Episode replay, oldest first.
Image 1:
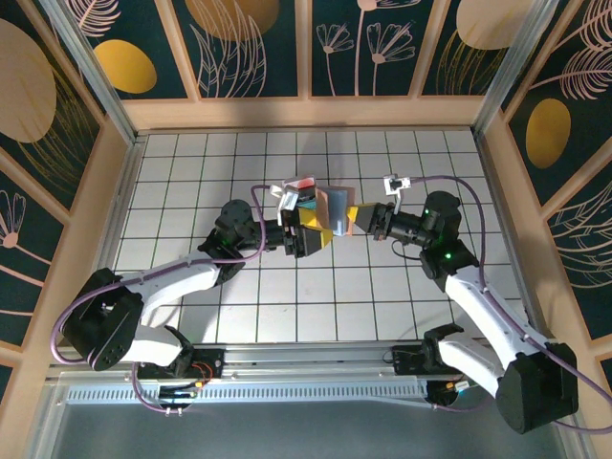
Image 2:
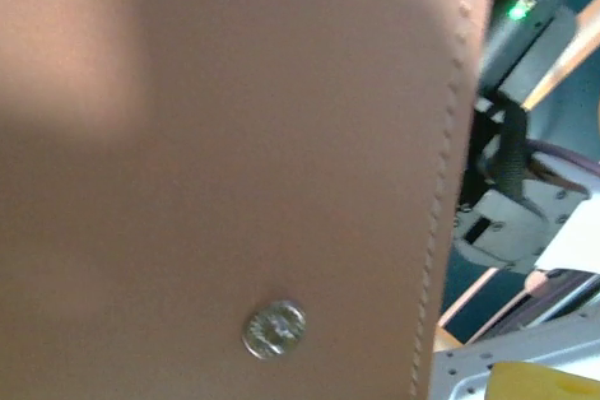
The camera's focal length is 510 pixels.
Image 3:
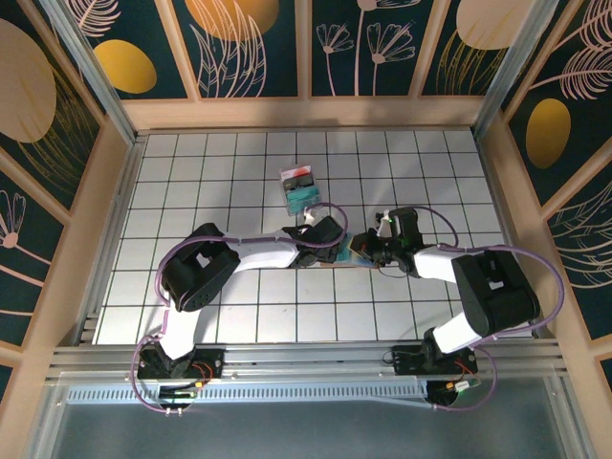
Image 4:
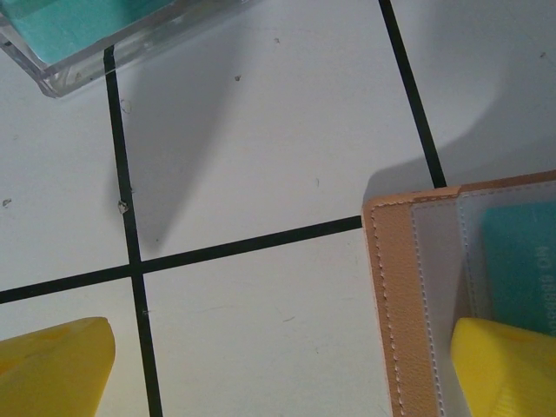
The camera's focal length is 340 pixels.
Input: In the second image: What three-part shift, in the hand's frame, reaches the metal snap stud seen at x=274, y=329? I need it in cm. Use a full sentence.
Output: The move that takes the tool tip to the metal snap stud seen at x=274, y=329, in its own frame, is 0.4 centimeters right, 2.6 centimeters up and 1.4 centimeters back.
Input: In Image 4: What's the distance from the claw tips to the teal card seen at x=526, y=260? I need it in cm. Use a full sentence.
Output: The Euclidean distance from the gripper fingertips to the teal card seen at x=526, y=260 is 7.3 centimeters.
